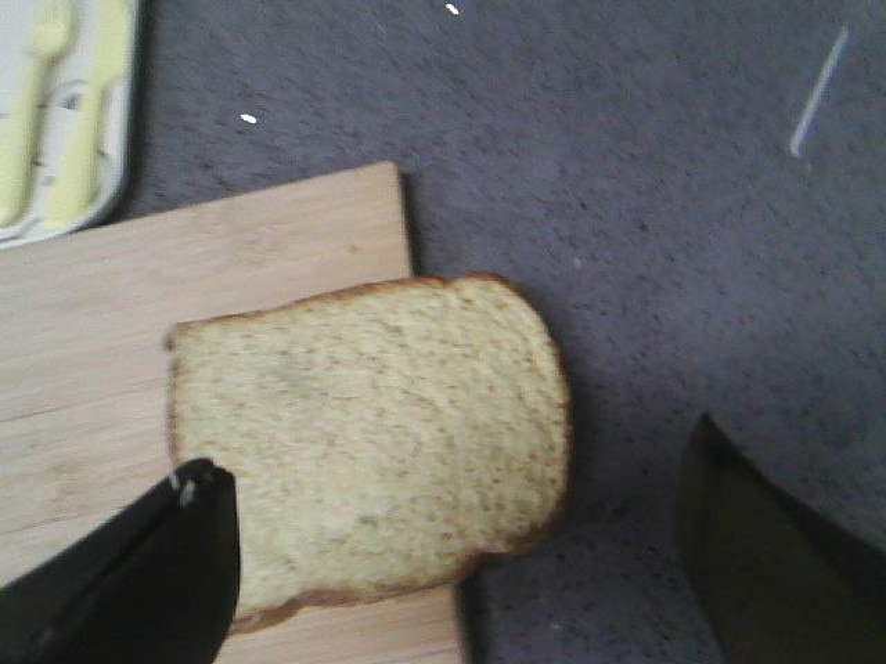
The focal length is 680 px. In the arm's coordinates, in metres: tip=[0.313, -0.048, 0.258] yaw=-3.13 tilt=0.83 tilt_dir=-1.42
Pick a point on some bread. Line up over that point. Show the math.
Bread: at (366, 435)
Going straight down, the gripper lands at: (520, 585)
Gap right in the image ~ -0.051 m
Gap up in the image ~ 0.051 m
Image right, in the arm's axes = (cos(yaw), sin(yaw)) = (cos(-3.13), sin(-3.13)) = (-1.000, -0.012)
Image up, in the arm's axes = (-sin(yaw), cos(yaw)) = (0.012, -1.000)
Move = gap right * image right + gap up * image up = -0.051 * (-1.000, -0.012) + 0.051 * (0.012, -1.000) = (0.052, -0.050) m
Goal = tip + move = (0.313, -0.048) + (0.052, -0.050) = (0.365, -0.098) m
Distance to move = sqrt(0.052**2 + (-0.050)**2) = 0.072 m
Lined up already (within 0.02 m)? 0.072 >= 0.02, so no
